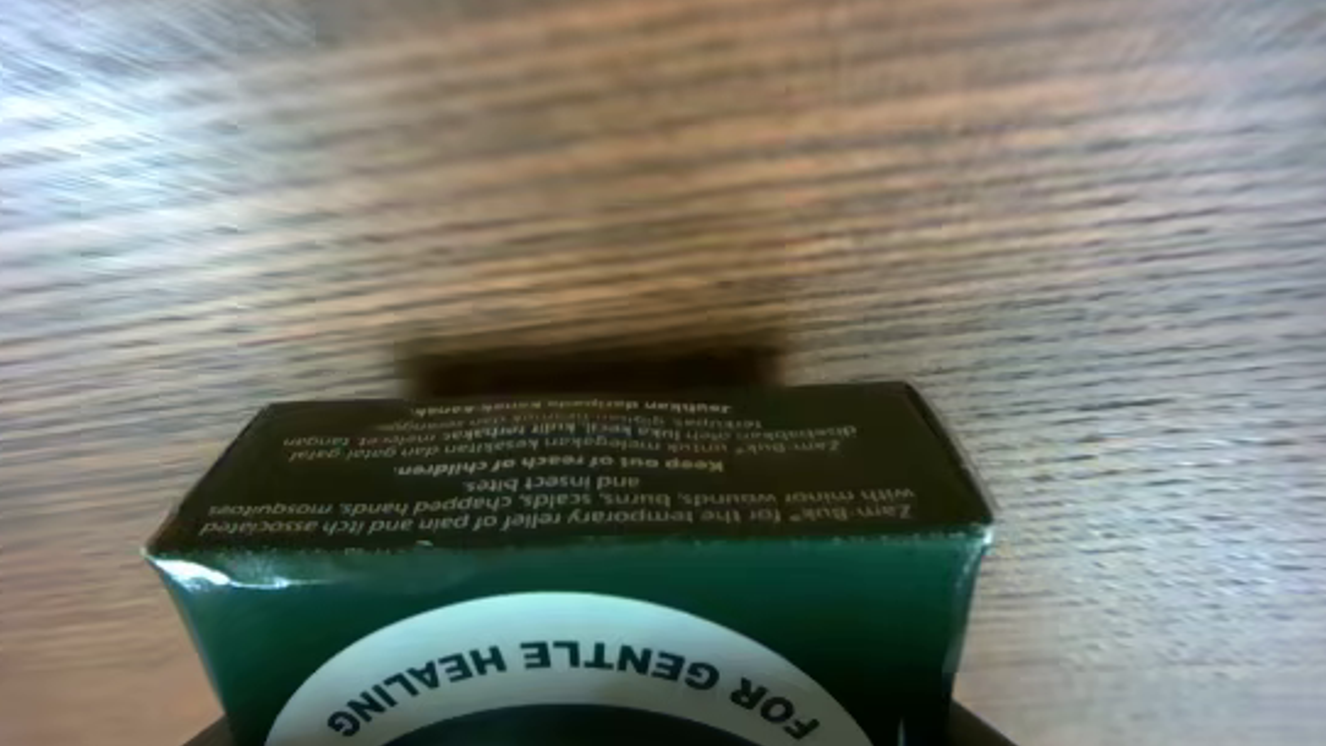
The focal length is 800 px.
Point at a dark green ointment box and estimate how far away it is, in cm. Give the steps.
Pixel: (576, 615)
Opposite edges: (190, 626), (966, 613)
Apparent size = sqrt((966 - 190)**2 + (626 - 613)**2) = 776 px
Real size ~ 6.0 cm
Distance = focal length * real size / apparent size = 800 * 6.0 / 776 = 6.2 cm
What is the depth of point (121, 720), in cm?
12.1
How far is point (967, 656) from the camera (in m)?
0.109
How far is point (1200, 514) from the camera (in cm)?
9.8
